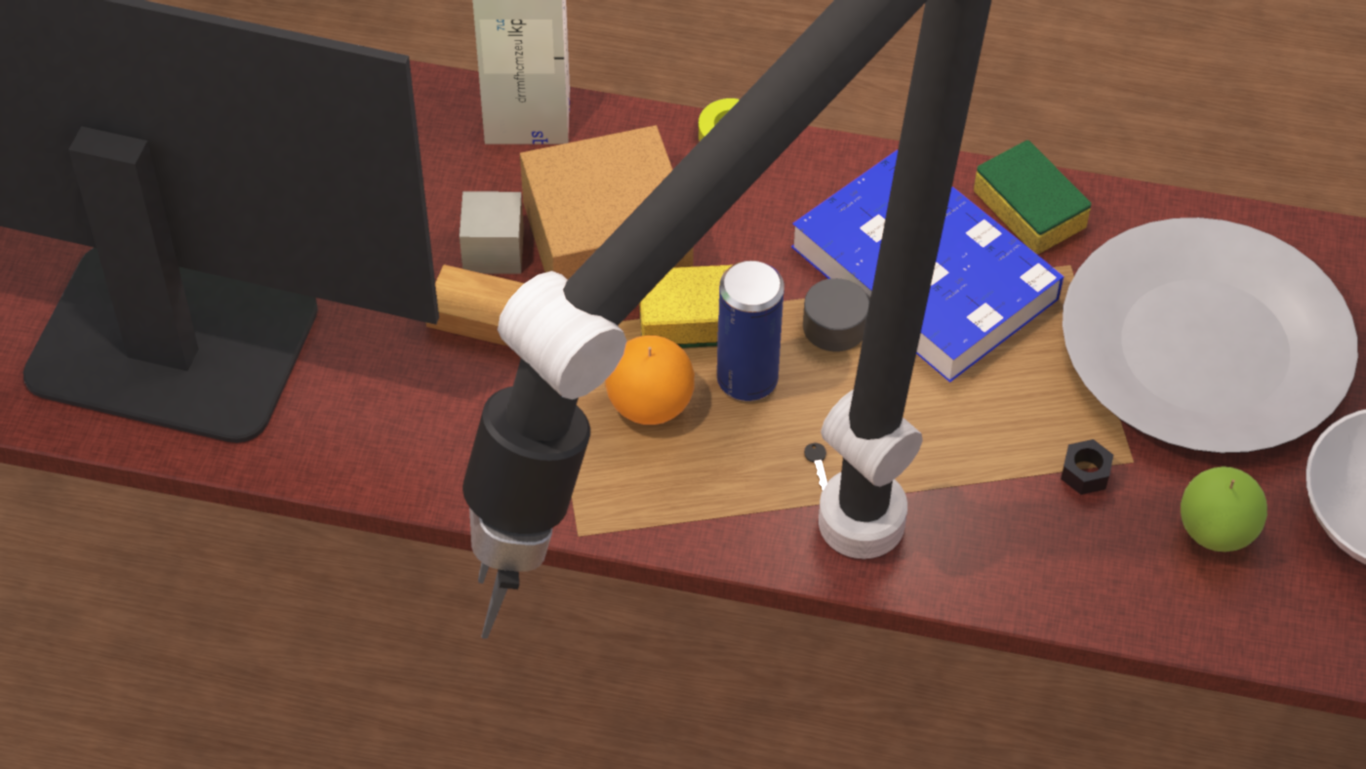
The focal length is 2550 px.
<question>depth of the plate at (1210, 335)
[a] 7 feet [b] 2 feet [c] 4 feet [d] 1 foot</question>
<answer>[a]</answer>
<question>Calculate the distance from the plate at (1210, 335) to the cylinder at (835, 314). No need to be exact.</question>
<answer>1 foot</answer>
<question>Does the can at (749, 330) measure wider than 0.09 feet across?
[a] Yes [b] No</question>
<answer>[a]</answer>
<question>Give the depth of the book relative to the camera.
[a] 20 feet [b] 32 feet [c] 7 feet [d] 12 feet</question>
<answer>[c]</answer>
